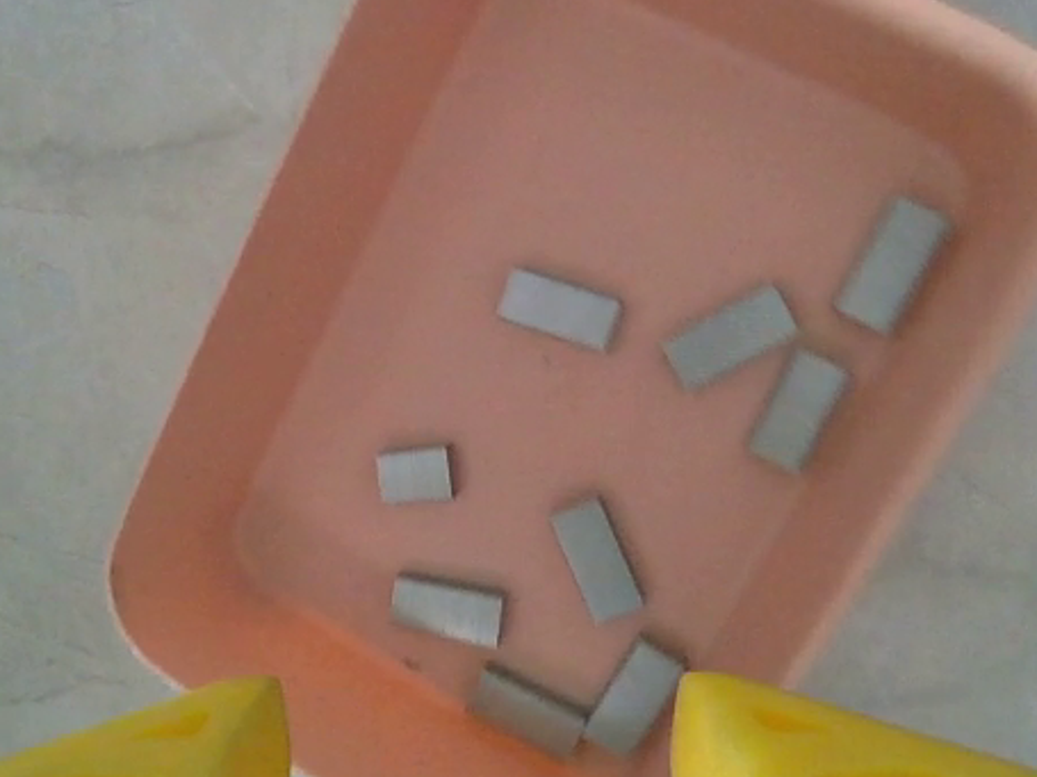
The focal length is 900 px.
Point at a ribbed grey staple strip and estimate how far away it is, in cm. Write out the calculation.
Location: (878, 290)
Edges: (861, 321), (925, 208)
Apparent size = sqrt((925 - 861)**2 + (321 - 208)**2) = 130 px
Actual size ~ 2.6 cm
Distance = focal length * actual size / apparent size = 900 * 2.6 / 130 = 18.0 cm
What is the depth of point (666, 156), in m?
0.197
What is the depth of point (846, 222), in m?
0.189
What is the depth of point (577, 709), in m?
0.209
